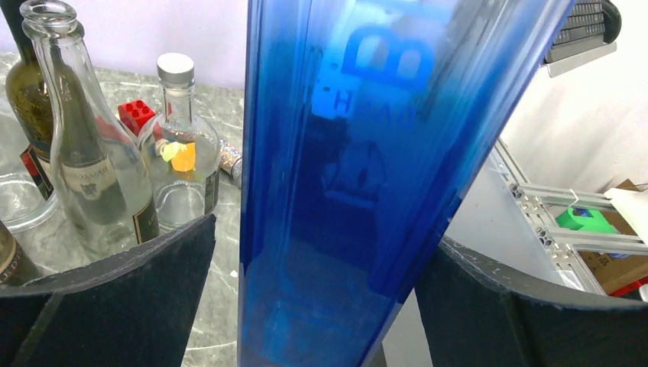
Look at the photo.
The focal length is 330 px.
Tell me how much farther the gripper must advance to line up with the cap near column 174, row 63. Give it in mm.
Around 204 mm to go.

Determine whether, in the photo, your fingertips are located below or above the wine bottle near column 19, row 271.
In the photo, the fingertips are above the wine bottle near column 19, row 271.

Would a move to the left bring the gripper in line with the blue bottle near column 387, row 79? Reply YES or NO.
NO.

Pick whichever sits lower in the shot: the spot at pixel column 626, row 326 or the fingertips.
The spot at pixel column 626, row 326 is lower in the shot.

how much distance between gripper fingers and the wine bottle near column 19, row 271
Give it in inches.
I estimate 13.5 in.

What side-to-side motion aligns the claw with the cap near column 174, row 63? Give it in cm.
Probably 13.7 cm to the left.

